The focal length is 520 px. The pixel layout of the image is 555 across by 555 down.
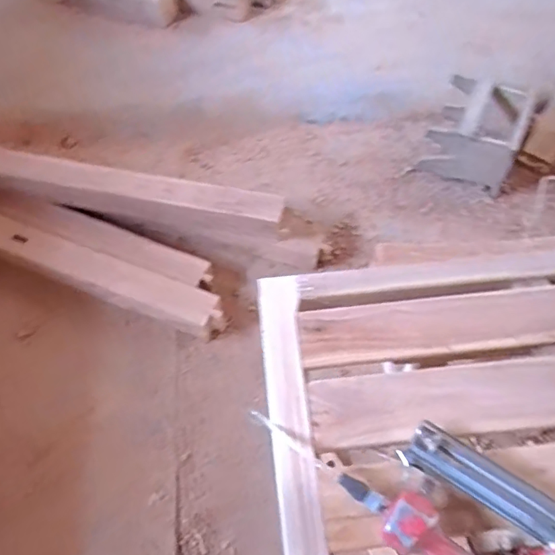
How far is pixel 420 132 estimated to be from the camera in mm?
1930

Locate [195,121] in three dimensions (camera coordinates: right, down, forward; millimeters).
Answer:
(-312, -590, 1963)

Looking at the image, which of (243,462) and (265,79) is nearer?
(243,462)

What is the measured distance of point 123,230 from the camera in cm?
167.1

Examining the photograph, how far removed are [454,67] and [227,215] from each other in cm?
106.3

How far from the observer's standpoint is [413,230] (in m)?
1.701

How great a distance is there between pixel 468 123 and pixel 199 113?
983 millimetres

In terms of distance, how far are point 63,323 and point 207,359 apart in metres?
0.449

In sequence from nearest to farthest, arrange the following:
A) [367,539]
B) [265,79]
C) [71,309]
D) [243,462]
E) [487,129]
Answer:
[367,539], [243,462], [71,309], [487,129], [265,79]

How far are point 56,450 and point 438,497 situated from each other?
3.347 ft

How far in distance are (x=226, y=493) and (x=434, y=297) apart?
2.515 feet

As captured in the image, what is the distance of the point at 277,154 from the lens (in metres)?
1.914

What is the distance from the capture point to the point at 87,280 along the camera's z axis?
1552 millimetres

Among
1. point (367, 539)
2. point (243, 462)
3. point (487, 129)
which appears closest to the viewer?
point (367, 539)

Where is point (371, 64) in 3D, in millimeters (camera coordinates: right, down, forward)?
(366, -827, 2009)

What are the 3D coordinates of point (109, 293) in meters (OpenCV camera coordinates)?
(-0.497, 0.048, 1.528)

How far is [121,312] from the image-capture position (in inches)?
60.53

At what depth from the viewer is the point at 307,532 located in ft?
2.303

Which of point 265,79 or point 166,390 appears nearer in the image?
point 166,390

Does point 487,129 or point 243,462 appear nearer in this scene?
point 243,462

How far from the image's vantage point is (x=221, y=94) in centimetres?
202.5

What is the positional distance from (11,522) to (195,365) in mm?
577

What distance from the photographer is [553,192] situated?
1774mm
